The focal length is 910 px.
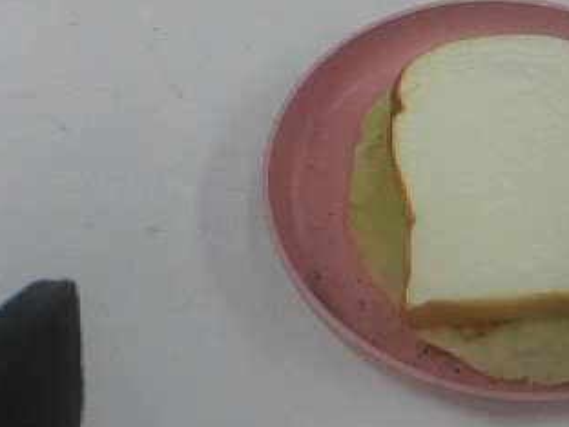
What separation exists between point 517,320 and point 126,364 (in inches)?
6.33

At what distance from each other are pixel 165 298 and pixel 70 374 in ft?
0.955

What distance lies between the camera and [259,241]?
41.9 centimetres

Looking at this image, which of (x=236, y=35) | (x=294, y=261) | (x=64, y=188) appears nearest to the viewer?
(x=294, y=261)

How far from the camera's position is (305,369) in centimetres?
38.2

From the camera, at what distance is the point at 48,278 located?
0.421 meters

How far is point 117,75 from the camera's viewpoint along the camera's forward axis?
0.487 metres

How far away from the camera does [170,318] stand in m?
0.402

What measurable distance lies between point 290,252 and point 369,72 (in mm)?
109

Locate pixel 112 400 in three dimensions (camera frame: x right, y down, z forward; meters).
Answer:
(-0.069, 0.074, 0.386)

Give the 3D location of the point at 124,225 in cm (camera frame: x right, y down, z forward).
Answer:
(-7.4, 0.5, 43.2)

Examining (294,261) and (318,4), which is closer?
(294,261)

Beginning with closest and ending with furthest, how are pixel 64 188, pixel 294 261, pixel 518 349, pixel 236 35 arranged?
pixel 518 349 < pixel 294 261 < pixel 64 188 < pixel 236 35

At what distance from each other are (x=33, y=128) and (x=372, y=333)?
20.9 centimetres

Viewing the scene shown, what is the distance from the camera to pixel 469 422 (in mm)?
362

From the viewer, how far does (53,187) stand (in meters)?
0.449

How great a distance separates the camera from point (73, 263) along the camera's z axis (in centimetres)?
42.4

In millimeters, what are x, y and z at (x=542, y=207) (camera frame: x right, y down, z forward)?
(102, -2, 358)

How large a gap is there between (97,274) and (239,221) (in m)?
0.067

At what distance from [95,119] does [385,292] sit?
7.11 inches

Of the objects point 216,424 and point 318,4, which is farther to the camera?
point 318,4

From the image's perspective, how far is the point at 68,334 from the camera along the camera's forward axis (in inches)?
4.64

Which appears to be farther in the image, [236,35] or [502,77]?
[236,35]
